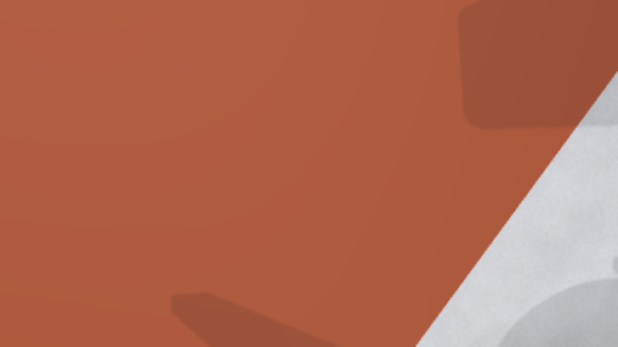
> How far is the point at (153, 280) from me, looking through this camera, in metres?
Around 0.158m
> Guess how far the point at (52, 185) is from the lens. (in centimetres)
Around 14.5cm
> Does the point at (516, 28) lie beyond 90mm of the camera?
Yep
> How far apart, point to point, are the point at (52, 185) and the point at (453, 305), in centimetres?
Around 11.8cm
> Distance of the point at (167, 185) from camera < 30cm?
Yep
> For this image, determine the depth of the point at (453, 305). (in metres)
Around 0.186m
